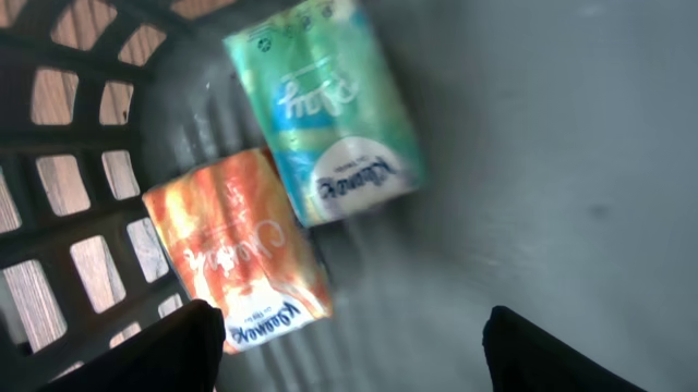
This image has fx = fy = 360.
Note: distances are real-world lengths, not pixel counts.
pixel 72,348 ↔ pixel 363,72 distance:
0.128m
far object pixel 441,27 vs pixel 72,348:
pixel 441,27
pixel 119,255 range from camera:
0.129m
depth of pixel 425,297:
0.159m
pixel 407,319 farther than pixel 363,72 by:
0.041m
pixel 229,281 depth value:
0.138m
spatial distance pixel 407,319 to pixel 229,281:
0.081m
est. distance pixel 119,255 to pixel 425,297:
0.125m
